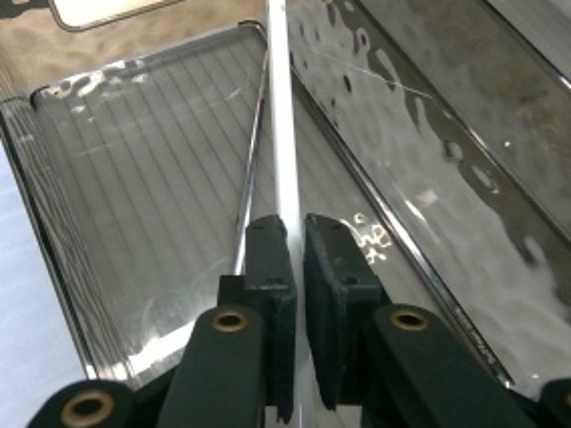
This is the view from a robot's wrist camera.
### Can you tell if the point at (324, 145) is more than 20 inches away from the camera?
No.

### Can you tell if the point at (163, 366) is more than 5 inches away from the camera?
Yes.

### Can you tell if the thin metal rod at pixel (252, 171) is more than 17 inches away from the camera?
No.

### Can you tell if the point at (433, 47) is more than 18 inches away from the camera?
No.

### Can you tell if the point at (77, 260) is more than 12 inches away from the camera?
No.

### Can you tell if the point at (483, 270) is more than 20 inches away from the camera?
No.

